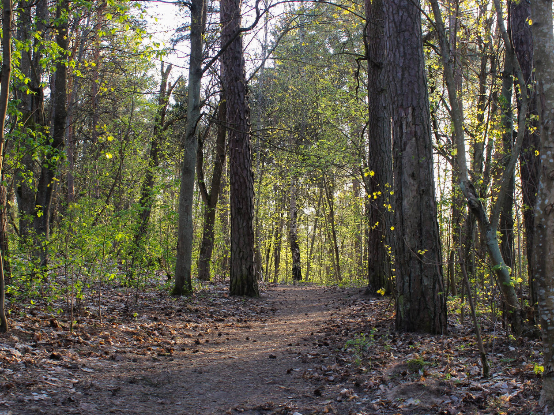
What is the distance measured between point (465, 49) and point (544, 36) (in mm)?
5626

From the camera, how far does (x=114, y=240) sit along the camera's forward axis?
6430mm

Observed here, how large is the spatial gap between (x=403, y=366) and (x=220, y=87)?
9025 mm

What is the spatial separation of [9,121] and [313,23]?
600cm

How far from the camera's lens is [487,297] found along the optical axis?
6018 mm

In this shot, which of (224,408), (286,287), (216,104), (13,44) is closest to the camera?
(224,408)

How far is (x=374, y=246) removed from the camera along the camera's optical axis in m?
10.5

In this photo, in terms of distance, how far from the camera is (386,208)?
29.0 ft

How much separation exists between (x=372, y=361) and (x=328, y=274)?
947 inches

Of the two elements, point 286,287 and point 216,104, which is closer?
point 216,104

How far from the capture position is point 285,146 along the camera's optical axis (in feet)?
62.7

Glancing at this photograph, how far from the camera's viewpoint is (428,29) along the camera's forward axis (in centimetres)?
821

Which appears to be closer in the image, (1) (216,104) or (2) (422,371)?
(2) (422,371)

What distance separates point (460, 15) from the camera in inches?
251

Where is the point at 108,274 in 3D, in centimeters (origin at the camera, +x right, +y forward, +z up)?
(-328, 756, -132)

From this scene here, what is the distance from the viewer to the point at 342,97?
1397 cm

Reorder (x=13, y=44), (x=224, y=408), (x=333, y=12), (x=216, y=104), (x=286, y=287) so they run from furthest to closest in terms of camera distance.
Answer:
(x=286, y=287)
(x=216, y=104)
(x=333, y=12)
(x=13, y=44)
(x=224, y=408)

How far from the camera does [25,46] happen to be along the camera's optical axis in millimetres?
5606

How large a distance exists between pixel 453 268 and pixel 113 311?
7.19 meters

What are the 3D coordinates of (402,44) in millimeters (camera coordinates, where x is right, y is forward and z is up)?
(1891, 6122, 2470)

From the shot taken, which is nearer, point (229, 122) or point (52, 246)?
point (52, 246)

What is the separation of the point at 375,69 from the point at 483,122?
4328 millimetres

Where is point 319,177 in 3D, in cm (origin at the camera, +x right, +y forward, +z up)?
(207, 1941, 145)
